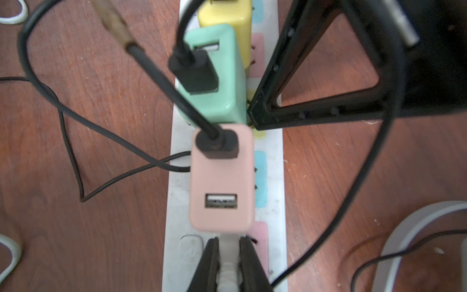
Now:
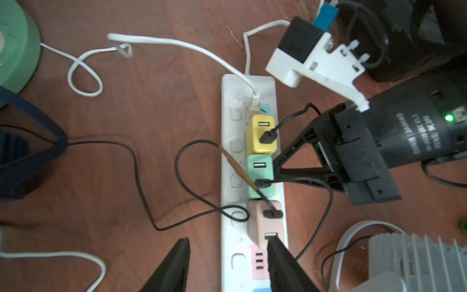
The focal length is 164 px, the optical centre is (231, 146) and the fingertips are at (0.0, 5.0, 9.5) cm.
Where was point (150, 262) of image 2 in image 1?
[77, 249]
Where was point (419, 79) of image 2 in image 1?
out of view
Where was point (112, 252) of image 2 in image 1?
[30, 232]
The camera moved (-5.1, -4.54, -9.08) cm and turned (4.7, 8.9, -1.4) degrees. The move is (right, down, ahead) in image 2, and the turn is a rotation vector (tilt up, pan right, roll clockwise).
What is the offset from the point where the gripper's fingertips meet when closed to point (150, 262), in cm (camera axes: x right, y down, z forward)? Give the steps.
Same point in image 1: (77, 249)
Lens distortion: small
Without the rotation = (77, 249) rotated by (-4.7, -8.9, 1.4) degrees = (3, 287)
Disparity in x = 3 − 150 = -147 px
Pixels from centre = 3 − 231 = -228 px
Depth = (focal length × move right − pixels from centre × move ahead) / disparity = (164 × (-5.1) − (-228) × (-9.08)) / (-147) = (-836.4 − 2070.24) / (-147) = -2906.64 / (-147) = 19.8 cm
Right of the camera ≈ -9.8 cm
Down from the camera ≈ 13.2 cm
Offset = (right, down, depth) − fingertips = (-9.8, 13.2, 19.8) − (0.0, 5.0, 9.5) = (-9.8, 8.2, 10.3) cm
If I closed now, would that point be between the fingertips? no
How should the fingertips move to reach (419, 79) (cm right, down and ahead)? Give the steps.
Same point in image 1: out of view, so can't triangulate
Depth ≈ 12.0 cm
Right of the camera ≈ 13.9 cm
Down from the camera ≈ -4.6 cm
Offset = (right, down, depth) − fingertips = (13.9, -4.6, 12.0) − (0.0, 5.0, 9.5) = (13.9, -9.6, 2.5) cm
If I closed now, would that point be between the fingertips? no
